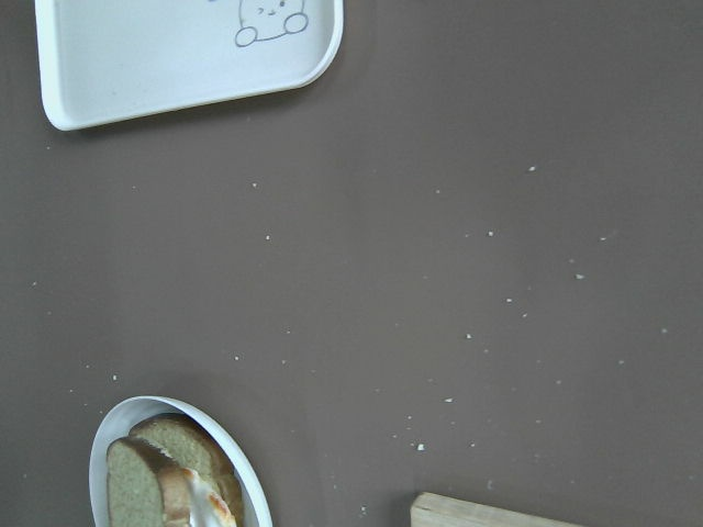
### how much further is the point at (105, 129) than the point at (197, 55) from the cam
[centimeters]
approx. 6.3 centimeters

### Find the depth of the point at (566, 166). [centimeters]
approx. 25.0 centimeters

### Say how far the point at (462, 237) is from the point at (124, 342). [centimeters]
approx. 31.6 centimeters

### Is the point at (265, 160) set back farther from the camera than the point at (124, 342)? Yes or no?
no

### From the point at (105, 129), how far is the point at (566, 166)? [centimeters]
approx. 36.4 centimeters

